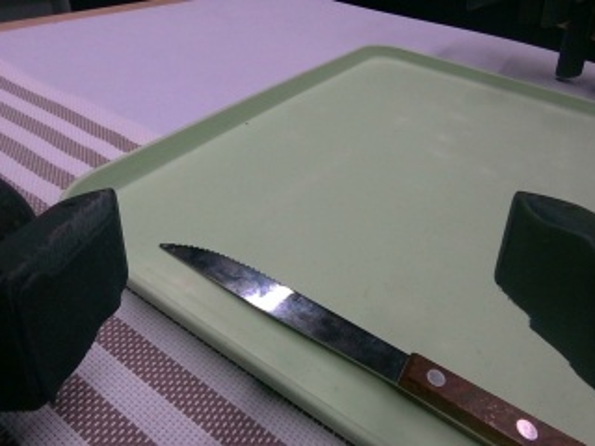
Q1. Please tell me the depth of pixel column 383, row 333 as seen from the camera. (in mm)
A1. That's 153 mm.

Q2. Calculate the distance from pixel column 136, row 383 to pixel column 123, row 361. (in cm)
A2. Around 1.0 cm.

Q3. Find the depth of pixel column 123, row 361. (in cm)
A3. Somewhere near 13.2 cm.

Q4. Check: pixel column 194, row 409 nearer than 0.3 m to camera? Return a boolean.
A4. True

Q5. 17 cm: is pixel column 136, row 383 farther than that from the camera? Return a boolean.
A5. False

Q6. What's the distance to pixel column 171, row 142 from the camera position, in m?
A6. 0.223 m.

